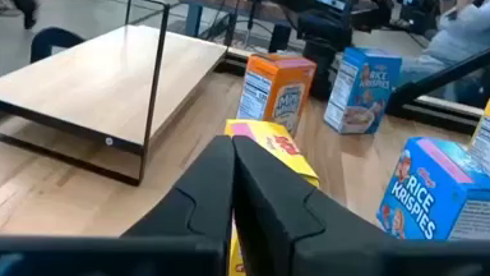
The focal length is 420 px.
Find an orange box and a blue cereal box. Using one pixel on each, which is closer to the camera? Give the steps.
Orange box: at (278, 76), depth ≈ 45.2 cm
Blue cereal box: at (448, 202), depth ≈ 26.3 cm
Depths: 26.3 < 45.2
Closer to the camera: blue cereal box
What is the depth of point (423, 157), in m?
0.296
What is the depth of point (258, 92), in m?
0.468
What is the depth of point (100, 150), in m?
0.442
